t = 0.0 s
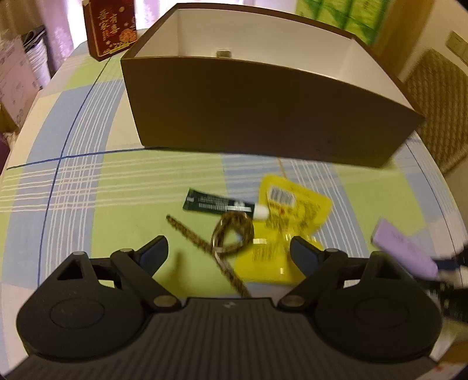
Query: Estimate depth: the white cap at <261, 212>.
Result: Close to 20.6 cm.
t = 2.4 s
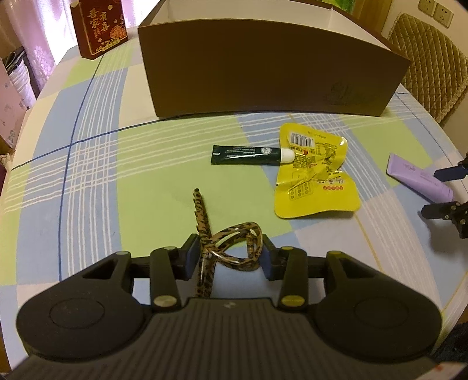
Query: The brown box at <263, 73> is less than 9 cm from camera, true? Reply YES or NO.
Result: NO
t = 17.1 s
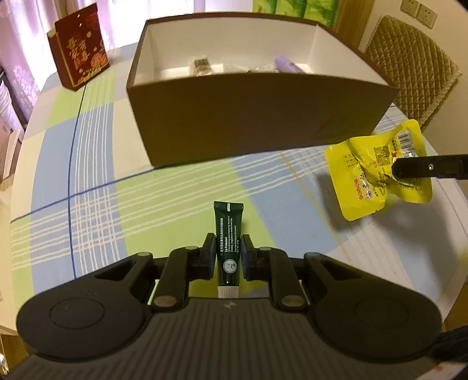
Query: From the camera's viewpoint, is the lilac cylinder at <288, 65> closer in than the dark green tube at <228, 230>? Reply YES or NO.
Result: NO
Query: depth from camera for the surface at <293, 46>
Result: Its depth is about 38.1 cm.
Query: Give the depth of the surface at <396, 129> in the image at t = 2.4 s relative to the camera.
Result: Around 26.9 cm.
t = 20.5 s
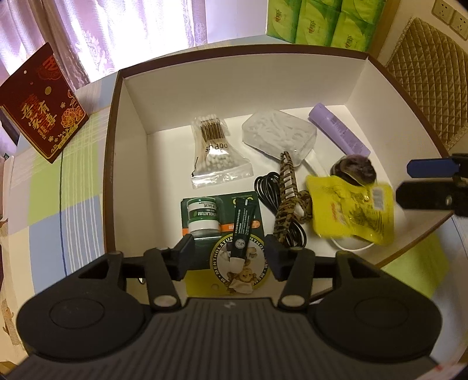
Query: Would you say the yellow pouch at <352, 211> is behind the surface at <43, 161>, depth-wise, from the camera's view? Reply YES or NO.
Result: NO
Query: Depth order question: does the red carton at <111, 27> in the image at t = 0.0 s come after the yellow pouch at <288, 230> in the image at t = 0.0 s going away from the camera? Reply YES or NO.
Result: YES
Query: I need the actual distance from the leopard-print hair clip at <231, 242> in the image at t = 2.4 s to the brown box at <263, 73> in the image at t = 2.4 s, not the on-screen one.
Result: Around 17.6 cm.
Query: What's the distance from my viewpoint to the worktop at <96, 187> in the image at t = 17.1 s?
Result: Maybe 24.0 cm.
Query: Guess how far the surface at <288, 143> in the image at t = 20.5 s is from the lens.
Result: I'd estimate 24.8 cm.
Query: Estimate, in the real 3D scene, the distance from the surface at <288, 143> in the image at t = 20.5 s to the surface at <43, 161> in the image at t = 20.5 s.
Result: 39.5 cm
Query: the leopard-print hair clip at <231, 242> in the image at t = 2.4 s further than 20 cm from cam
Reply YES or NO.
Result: NO
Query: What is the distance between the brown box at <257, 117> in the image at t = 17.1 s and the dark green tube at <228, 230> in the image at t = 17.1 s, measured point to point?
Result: Somewhere around 12.8 cm.
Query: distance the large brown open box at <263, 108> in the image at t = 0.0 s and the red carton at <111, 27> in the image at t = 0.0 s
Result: Close to 38.5 cm.
